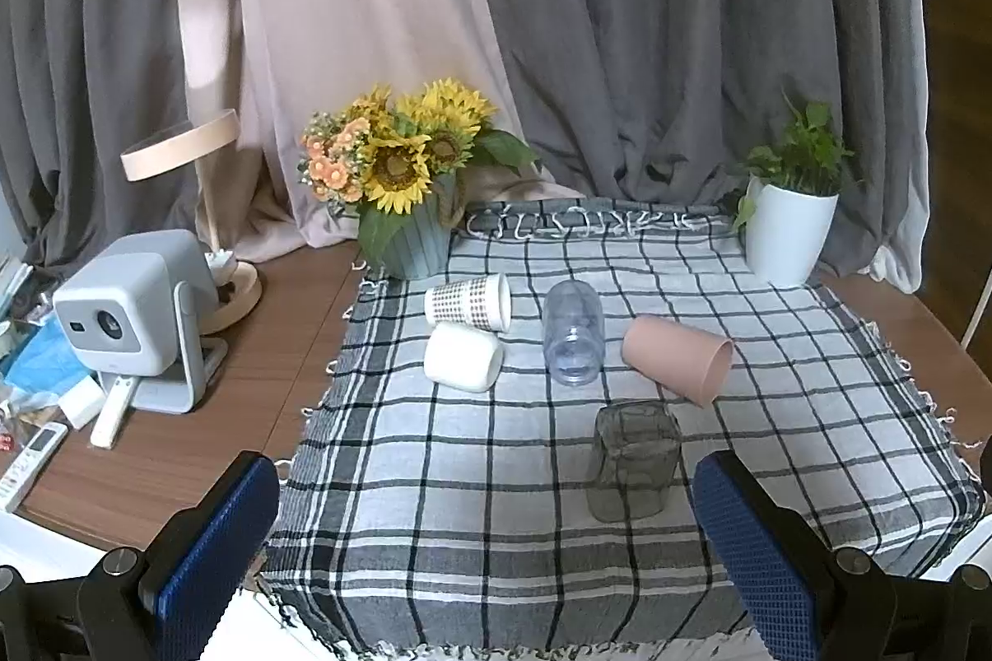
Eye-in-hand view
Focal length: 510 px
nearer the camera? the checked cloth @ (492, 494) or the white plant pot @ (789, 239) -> Closer: the checked cloth
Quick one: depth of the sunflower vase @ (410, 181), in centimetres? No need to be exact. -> I'd estimate 57 cm.
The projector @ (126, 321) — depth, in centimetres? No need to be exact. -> Roughly 43 cm from the viewpoint.
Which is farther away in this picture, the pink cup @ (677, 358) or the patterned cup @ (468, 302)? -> It would be the patterned cup.
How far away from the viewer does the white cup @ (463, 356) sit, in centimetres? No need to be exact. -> About 50 cm from the camera.
